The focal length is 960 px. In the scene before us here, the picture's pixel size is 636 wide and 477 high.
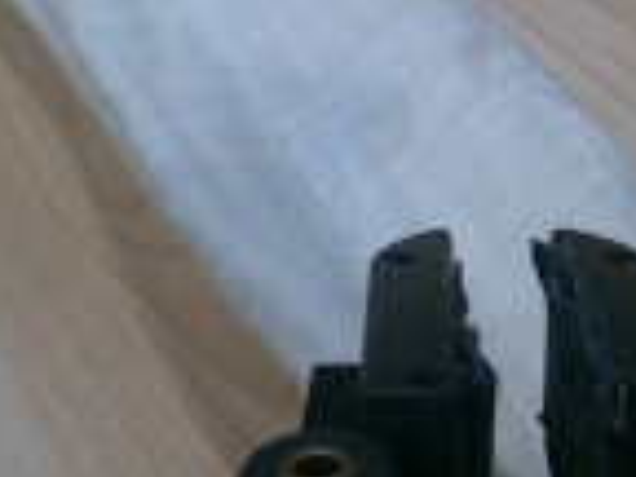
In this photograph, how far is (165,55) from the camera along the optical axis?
19.0 cm

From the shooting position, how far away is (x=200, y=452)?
0.158m

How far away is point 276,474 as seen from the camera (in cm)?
6.7

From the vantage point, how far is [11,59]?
209 mm

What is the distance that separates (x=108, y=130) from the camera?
18.8 cm

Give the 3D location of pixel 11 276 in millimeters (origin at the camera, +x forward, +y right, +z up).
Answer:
(180, -55, -7)

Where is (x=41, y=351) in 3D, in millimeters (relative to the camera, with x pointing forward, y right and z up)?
(172, -47, -20)

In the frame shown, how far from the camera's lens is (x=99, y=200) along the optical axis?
18.7cm

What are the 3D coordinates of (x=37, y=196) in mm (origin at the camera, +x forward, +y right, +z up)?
(189, -53, 8)

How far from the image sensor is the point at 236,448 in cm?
15.7

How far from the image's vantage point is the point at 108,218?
184mm

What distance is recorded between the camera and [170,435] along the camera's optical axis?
6.29 inches
